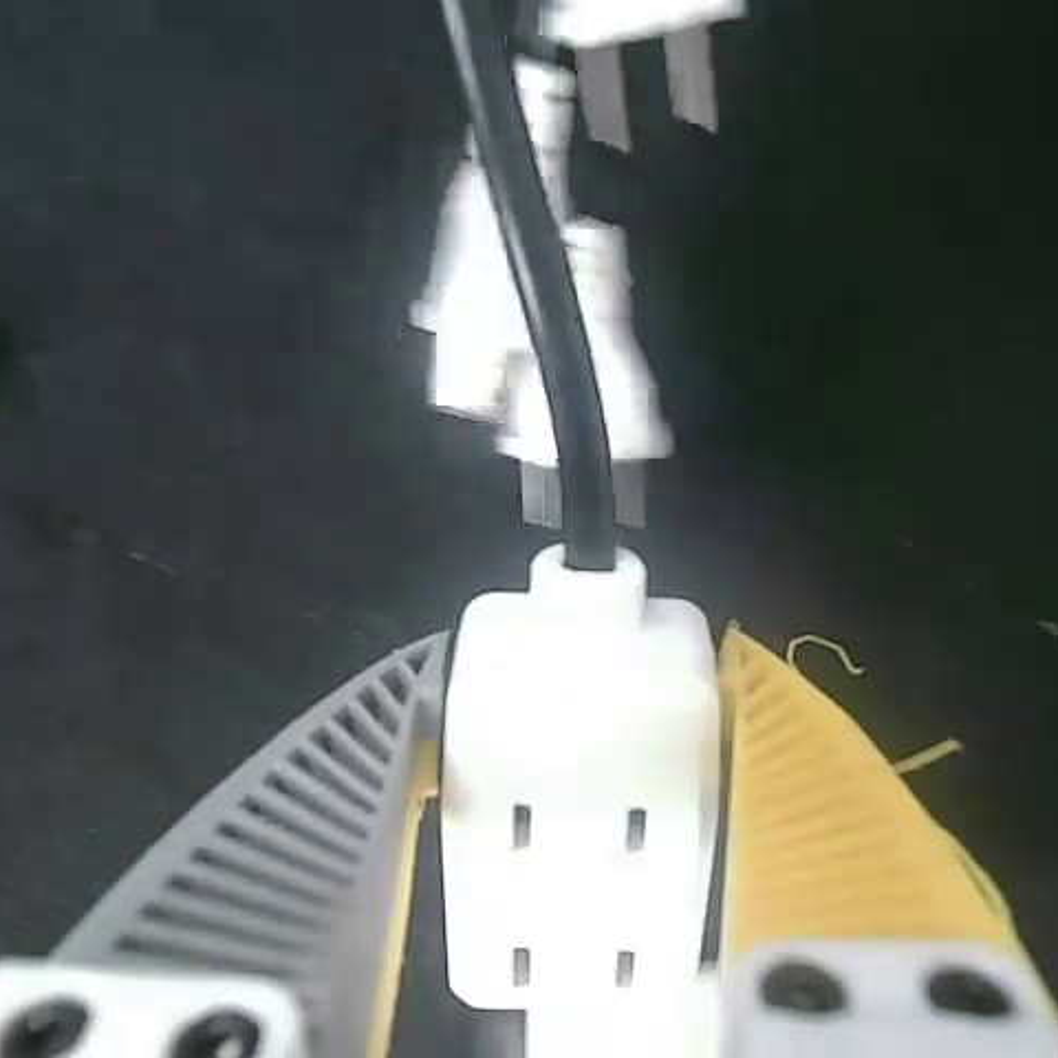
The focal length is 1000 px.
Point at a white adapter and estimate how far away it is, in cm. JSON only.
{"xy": [580, 743], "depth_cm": 11.7}
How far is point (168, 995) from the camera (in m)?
0.071
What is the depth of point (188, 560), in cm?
18.7
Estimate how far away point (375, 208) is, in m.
0.152
